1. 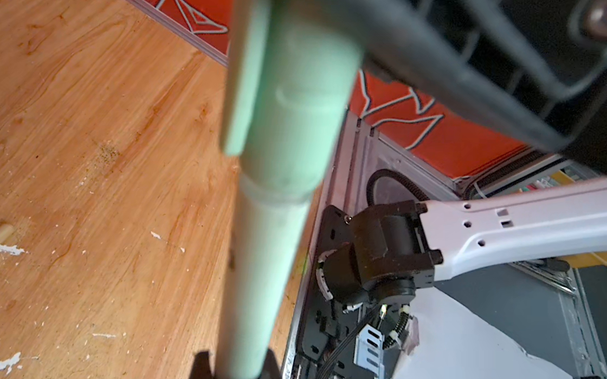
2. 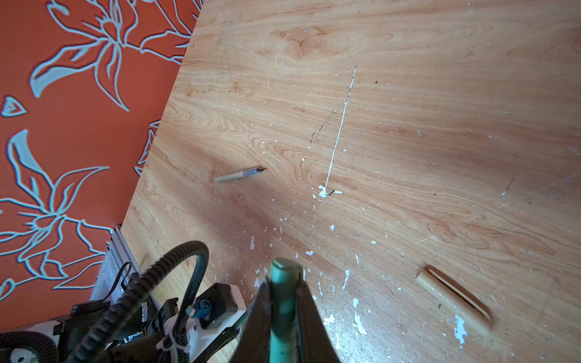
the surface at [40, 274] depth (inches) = 21.0
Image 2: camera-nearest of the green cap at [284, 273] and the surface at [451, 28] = green cap at [284, 273]
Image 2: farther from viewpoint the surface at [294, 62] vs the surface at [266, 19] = surface at [266, 19]
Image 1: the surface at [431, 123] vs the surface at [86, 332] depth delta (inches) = 15.1
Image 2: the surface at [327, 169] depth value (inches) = 11.2
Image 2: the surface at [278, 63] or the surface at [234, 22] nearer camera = surface at [278, 63]
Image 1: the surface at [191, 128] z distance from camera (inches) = 18.5
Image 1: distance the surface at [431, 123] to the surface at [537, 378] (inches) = 15.1
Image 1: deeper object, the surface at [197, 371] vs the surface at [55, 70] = surface at [55, 70]
